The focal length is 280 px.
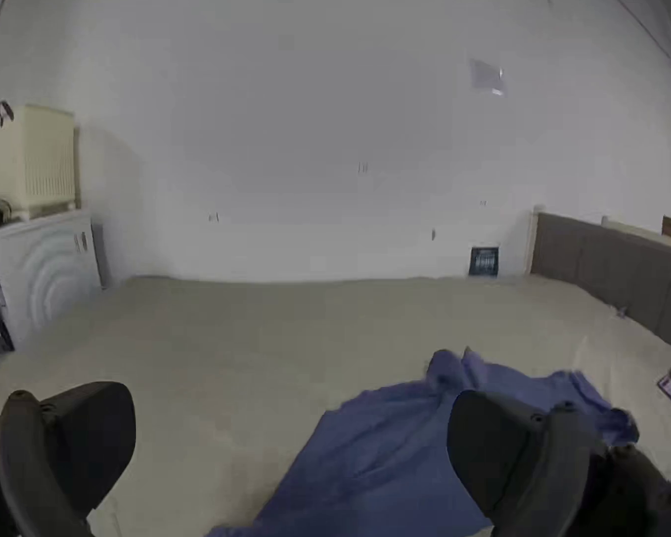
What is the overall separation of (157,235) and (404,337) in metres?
1.110

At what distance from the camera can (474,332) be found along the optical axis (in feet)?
2.406

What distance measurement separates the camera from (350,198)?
1.153 meters

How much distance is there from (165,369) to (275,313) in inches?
15.24

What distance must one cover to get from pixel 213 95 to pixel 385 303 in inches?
42.69

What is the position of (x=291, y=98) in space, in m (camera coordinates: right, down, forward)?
(-0.162, -0.698, 1.007)

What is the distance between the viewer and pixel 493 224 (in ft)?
4.141

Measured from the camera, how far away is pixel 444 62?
1.009 metres

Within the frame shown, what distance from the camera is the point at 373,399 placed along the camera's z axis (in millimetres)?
481

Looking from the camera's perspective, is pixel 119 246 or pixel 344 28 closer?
pixel 344 28

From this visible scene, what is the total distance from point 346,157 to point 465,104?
25.21 inches

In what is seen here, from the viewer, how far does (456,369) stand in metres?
0.504

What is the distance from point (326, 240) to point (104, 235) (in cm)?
110.2

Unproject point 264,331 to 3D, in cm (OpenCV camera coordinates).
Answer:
(-18.6, 17.1, 72.1)

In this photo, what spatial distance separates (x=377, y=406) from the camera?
462mm

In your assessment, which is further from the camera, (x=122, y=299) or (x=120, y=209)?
(x=120, y=209)

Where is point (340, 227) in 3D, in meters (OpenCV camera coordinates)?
(0.025, -0.173, 1.181)

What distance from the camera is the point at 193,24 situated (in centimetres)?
83.1

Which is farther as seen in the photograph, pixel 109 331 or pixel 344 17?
pixel 344 17

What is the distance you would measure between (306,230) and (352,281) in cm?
28.8

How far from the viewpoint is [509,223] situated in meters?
1.268
